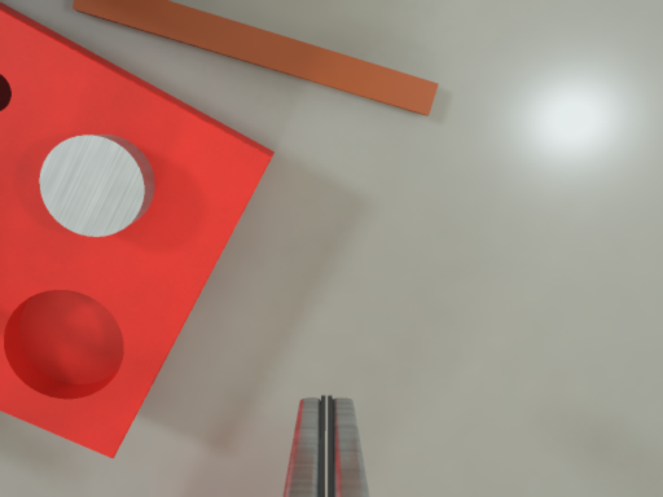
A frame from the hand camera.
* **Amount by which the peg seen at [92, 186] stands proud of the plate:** 0.6 inches
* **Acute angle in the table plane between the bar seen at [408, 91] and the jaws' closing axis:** 16 degrees
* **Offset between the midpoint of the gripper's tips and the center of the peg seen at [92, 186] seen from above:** 3.6 inches
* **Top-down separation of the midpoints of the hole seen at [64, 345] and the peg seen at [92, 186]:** 2.5 inches
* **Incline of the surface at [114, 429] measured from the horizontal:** 0 degrees
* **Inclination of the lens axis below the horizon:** 77 degrees
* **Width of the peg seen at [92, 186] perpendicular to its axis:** 1.3 inches
